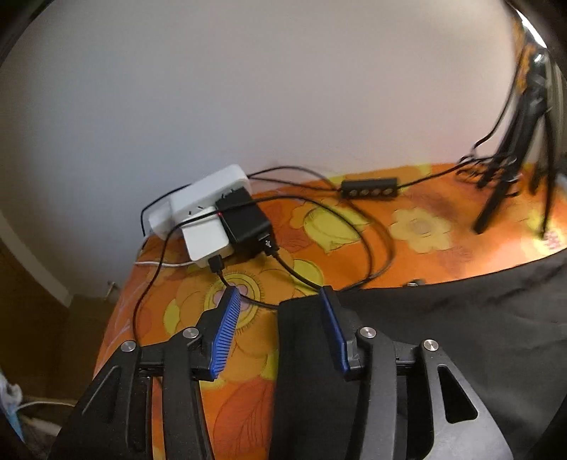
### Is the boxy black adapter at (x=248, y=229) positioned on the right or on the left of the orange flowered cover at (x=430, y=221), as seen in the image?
left

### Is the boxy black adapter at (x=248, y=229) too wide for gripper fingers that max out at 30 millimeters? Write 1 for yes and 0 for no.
1

